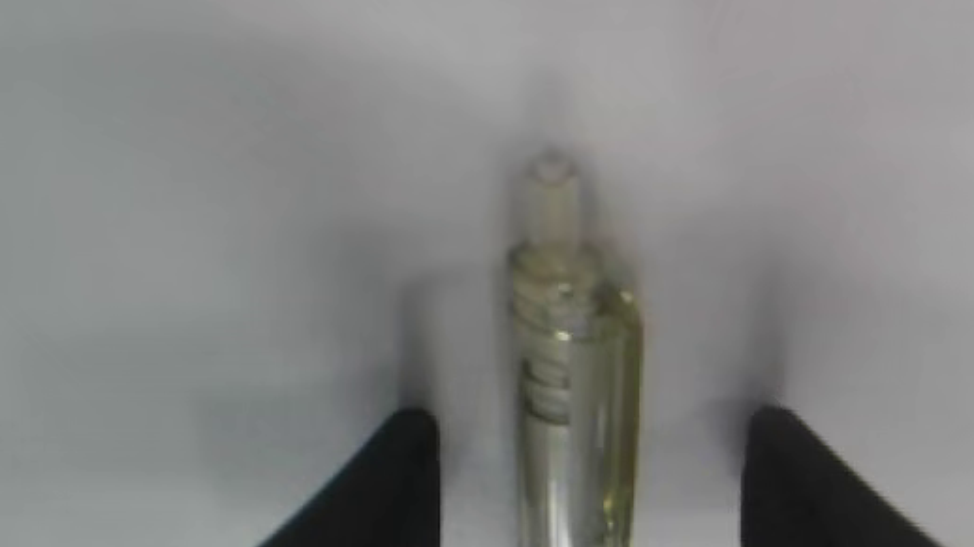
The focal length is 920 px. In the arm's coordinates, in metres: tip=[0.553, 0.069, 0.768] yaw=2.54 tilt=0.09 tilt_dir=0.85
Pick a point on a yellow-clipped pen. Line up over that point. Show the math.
Yellow-clipped pen: pixel (574, 378)
Spot straight below the gripper: (591, 478)
Error right in the image ≈ -0.002 m
Error up in the image ≈ 0.019 m
Image right, in the arm's axes = (cos(yaw), sin(yaw)) = (cos(2.54), sin(2.54)) = (-0.824, 0.566)
Image up, in the arm's axes = (-sin(yaw), cos(yaw)) = (-0.566, -0.824)
Move = error right · image right + error up · image up = -0.002 · (-0.824, 0.566) + 0.019 · (-0.566, -0.824) = (-0.009, -0.017) m
Goal = tip + move = (0.553, 0.069) + (-0.009, -0.017) = (0.544, 0.052) m
Length of the move = √((-0.009)² + (-0.017)²) = 0.019 m
Lined up already (within 0.02 m)? 0.019 < 0.02, so yes
